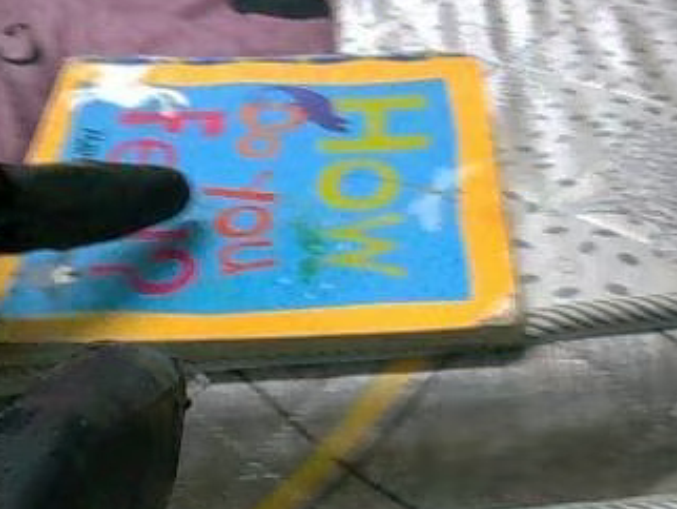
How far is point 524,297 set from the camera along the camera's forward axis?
0.996ft

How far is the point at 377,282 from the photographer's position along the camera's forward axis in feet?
0.989

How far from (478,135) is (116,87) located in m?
0.160

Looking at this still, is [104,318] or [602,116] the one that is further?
[602,116]

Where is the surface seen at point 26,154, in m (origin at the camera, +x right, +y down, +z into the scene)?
(-0.127, -0.040, 0.367)

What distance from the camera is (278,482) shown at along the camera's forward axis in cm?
29.5

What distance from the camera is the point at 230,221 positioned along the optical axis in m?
0.328

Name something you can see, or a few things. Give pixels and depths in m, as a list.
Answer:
- book (347,188): 0.340 m

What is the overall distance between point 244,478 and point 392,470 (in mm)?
51

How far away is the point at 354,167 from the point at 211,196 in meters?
0.058

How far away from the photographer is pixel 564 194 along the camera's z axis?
0.354m

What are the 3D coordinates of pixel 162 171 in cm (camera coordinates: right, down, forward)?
(-6.2, -2.9, 31.4)

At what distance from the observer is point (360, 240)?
319mm

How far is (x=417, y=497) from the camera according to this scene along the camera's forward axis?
0.966 ft

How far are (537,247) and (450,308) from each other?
5.7cm

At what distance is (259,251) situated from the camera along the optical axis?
1.038ft

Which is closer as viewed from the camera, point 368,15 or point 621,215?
point 621,215

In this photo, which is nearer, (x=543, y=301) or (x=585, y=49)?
(x=543, y=301)
